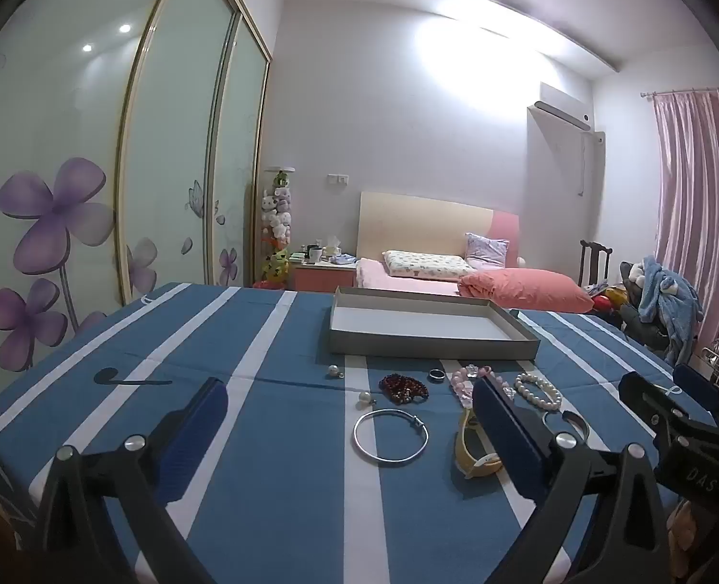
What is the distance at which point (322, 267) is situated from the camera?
2.14 meters

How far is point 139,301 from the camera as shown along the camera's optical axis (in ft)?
1.56

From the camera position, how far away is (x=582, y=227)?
98.59 inches

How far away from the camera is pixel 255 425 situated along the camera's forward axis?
240 millimetres

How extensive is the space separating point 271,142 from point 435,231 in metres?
1.57

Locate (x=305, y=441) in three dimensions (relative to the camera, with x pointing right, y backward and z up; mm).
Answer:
(-47, -231, -130)

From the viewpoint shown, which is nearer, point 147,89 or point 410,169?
point 147,89

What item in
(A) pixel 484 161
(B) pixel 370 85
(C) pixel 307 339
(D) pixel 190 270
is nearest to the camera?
(C) pixel 307 339

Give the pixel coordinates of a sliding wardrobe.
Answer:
(65, 200)

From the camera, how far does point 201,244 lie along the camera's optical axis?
147.2 centimetres

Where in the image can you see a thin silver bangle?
(390, 435)

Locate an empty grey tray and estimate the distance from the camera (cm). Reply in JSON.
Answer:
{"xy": [429, 353], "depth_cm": 39.0}

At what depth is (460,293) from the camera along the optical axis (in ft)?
5.82

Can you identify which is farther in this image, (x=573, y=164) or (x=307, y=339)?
(x=573, y=164)

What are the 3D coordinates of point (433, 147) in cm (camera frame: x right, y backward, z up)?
(63.5, -225.9, 123.7)

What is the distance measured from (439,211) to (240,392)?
92.85 inches

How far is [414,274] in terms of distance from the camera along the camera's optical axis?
202.5 centimetres

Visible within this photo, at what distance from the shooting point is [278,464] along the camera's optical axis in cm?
20.0

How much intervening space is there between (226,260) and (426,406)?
184.6cm

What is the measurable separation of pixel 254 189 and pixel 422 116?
155.0cm
